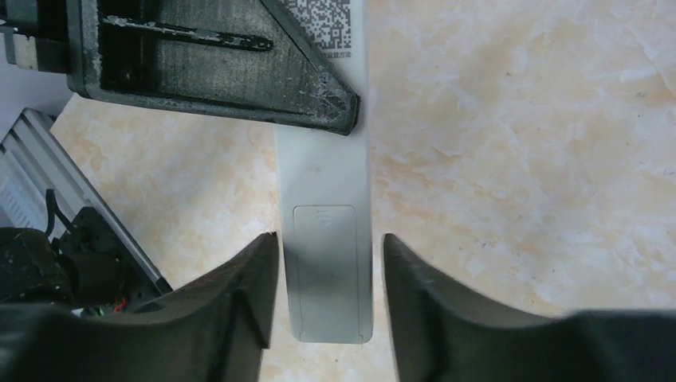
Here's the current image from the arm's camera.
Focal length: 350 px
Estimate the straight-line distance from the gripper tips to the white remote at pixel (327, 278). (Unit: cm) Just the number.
1.7

